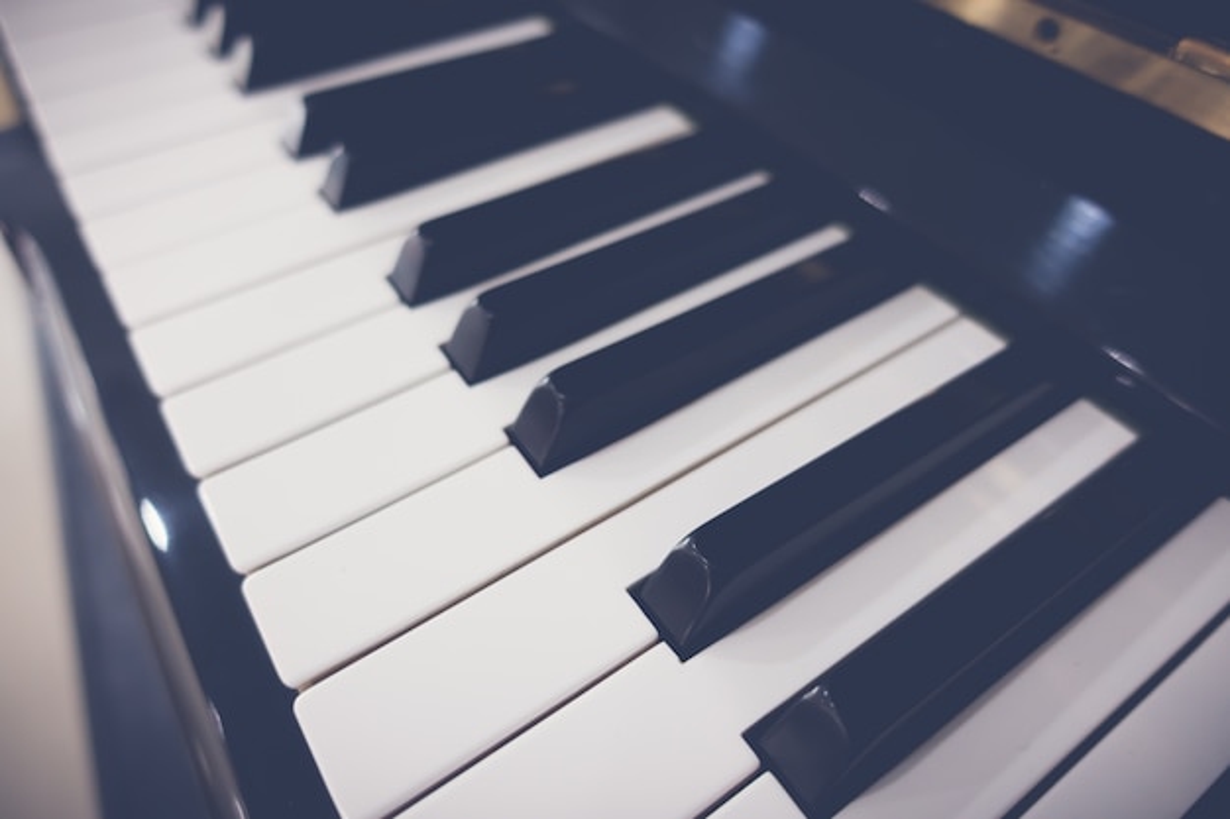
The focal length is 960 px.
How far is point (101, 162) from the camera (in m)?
0.245
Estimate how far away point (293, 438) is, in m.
0.189
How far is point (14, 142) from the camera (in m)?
0.248
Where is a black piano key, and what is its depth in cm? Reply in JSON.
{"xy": [841, 503], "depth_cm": 17.1}
